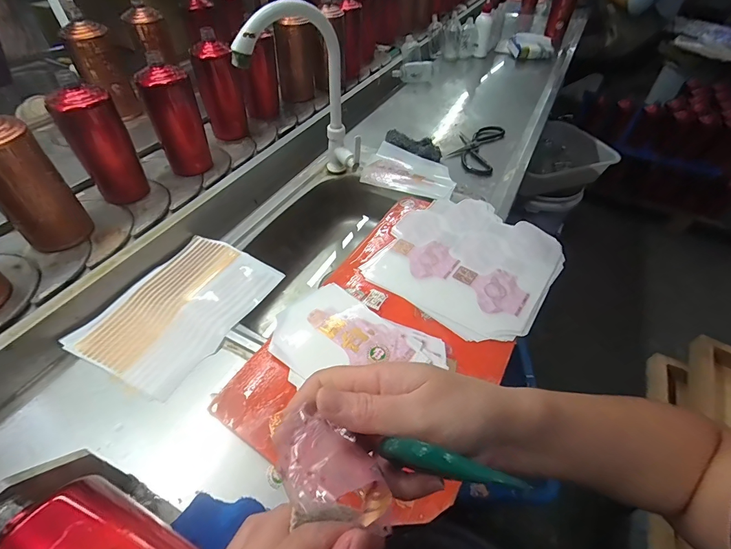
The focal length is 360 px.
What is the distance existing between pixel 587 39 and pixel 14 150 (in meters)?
1.854

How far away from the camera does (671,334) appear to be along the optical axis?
51.87 inches

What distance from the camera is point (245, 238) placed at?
60.6 cm

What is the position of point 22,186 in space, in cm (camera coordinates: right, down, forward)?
(-43.9, -11.3, 46.4)

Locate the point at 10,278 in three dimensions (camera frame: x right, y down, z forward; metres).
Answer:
(-0.497, 0.006, 0.507)

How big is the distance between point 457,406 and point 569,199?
1.247 meters

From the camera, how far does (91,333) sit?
48.6cm

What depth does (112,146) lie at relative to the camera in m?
0.561

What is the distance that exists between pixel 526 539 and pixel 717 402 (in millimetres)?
563

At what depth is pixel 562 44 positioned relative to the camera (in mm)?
1214

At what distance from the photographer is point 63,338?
47.7 cm

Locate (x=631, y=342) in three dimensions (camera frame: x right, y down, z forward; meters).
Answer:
(1.077, 0.277, 1.468)

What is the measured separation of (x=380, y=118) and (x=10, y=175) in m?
0.816

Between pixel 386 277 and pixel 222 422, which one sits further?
pixel 386 277

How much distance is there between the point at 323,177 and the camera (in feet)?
2.445

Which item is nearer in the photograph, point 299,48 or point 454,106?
point 299,48

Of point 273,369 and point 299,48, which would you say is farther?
point 299,48

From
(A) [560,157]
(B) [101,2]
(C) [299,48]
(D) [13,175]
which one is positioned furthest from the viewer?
(A) [560,157]

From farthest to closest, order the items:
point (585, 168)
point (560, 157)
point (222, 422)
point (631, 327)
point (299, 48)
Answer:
1. point (631, 327)
2. point (560, 157)
3. point (585, 168)
4. point (299, 48)
5. point (222, 422)

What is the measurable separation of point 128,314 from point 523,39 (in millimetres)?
1250

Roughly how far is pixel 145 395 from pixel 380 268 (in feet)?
1.135

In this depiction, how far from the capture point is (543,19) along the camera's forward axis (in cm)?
149.0

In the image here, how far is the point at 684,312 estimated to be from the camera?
1.242 metres
